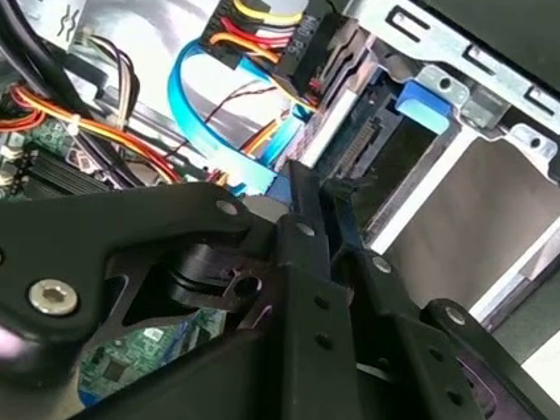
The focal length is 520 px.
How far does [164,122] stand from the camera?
33.9 cm

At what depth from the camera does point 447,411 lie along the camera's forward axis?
0.078 m

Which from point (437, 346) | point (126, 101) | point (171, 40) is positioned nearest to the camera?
point (437, 346)

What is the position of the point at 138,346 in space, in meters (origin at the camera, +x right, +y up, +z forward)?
(-0.111, -0.107, 0.402)

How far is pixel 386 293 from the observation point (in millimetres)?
113

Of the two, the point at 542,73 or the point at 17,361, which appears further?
the point at 542,73

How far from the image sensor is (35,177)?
334 millimetres

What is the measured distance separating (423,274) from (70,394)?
0.801 feet

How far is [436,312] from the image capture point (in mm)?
117

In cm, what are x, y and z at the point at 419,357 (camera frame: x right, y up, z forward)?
(2.4, -2.5, 8.9)

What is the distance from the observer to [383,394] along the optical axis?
0.287 feet

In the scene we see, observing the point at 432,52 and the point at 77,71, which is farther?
the point at 77,71

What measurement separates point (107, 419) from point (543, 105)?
14.4cm

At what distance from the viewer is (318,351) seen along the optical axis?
79 mm

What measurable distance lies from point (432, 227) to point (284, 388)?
0.828 feet

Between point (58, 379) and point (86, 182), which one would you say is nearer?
point (58, 379)

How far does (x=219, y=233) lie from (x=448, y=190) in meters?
0.233

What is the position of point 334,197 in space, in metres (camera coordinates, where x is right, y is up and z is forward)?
(0.015, 0.003, 0.147)

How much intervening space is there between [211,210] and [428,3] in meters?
0.082

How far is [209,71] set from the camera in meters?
0.322

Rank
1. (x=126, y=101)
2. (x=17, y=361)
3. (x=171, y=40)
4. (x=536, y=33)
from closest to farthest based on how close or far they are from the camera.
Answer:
(x=17, y=361)
(x=536, y=33)
(x=126, y=101)
(x=171, y=40)

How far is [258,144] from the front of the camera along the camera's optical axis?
264 mm
